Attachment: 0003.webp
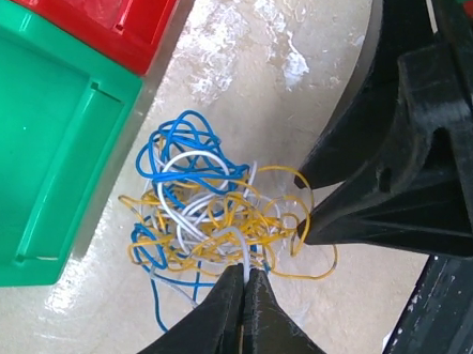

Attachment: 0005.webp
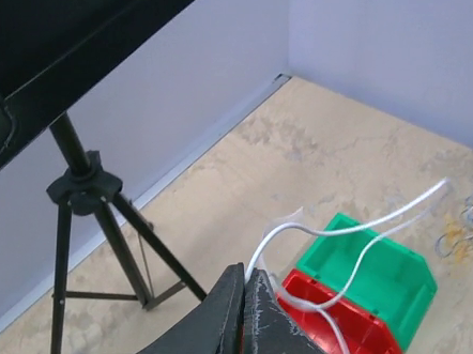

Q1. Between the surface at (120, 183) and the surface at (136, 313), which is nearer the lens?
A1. surface at (120, 183)

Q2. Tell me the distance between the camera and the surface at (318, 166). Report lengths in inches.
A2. 31.8

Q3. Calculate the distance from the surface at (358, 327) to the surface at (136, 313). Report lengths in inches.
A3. 12.8

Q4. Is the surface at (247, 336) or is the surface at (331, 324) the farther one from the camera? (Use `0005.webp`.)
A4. surface at (331, 324)

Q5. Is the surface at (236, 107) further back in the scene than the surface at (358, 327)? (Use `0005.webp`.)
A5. yes

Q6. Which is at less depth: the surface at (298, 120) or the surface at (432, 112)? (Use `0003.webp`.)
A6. surface at (432, 112)

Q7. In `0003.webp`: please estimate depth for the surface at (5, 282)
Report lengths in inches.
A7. 8.0

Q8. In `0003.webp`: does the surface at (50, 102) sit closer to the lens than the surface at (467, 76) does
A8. no

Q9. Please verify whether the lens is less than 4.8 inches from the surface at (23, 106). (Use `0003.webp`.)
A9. no

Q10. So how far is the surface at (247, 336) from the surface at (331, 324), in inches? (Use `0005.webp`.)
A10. 21.3

